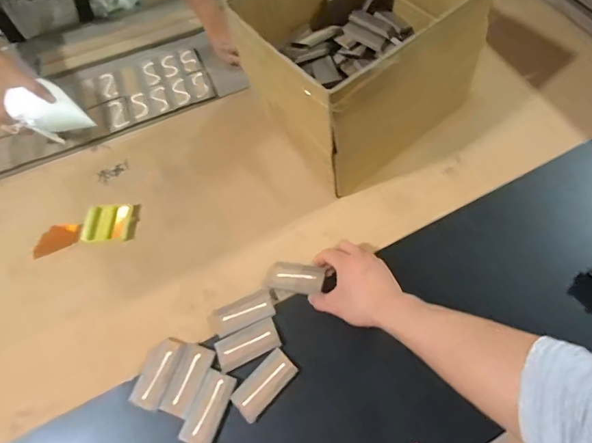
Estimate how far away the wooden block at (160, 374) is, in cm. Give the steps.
Opposite edges: (173, 338), (140, 407)
True size ≈ 10.1 cm
Apparent size = √((173 - 140)² + (407 - 338)²) = 76 px
Focal length ≈ 400 px
Distance from the camera = focal length · true size / apparent size = 400 · 10.1 / 76 = 53.2 cm
